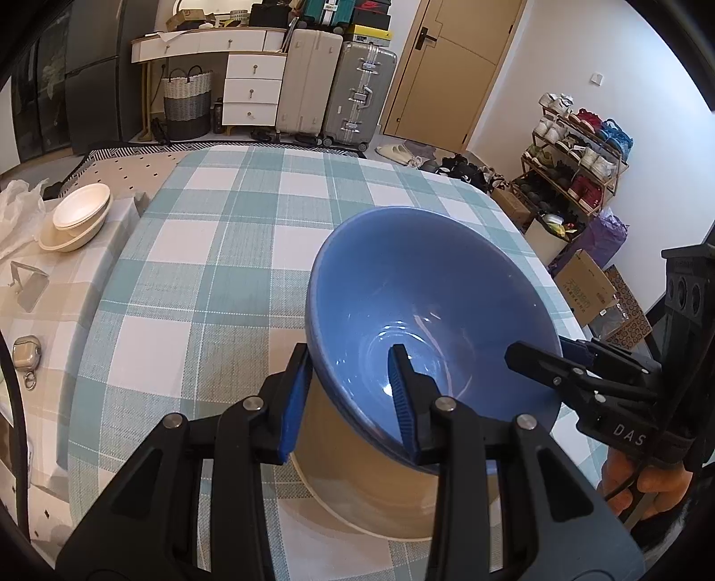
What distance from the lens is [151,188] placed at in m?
1.202

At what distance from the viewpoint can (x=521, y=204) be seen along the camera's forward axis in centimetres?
180.9

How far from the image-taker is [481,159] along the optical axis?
2709 millimetres

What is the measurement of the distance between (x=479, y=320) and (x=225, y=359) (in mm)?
239

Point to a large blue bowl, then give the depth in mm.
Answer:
(428, 294), 201 mm

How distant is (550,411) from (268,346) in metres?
0.259

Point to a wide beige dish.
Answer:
[367,500]

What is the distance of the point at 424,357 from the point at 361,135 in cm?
216.0

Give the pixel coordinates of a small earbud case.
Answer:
(27, 352)

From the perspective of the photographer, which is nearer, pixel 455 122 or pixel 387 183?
pixel 387 183

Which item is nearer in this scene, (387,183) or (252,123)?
(387,183)

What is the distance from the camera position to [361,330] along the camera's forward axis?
17.7 centimetres

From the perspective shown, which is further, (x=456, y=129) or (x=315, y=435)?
(x=456, y=129)

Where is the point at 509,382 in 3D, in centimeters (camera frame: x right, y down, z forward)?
(10.7, 6.9, 15.4)

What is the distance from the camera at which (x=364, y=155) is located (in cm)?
205.0

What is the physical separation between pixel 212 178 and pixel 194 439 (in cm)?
51.4

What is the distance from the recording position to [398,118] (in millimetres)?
2464

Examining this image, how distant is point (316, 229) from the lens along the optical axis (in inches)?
16.60

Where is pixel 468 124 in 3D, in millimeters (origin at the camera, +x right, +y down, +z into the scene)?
(1339, -1775, 2554)

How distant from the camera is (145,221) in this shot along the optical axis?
339 mm
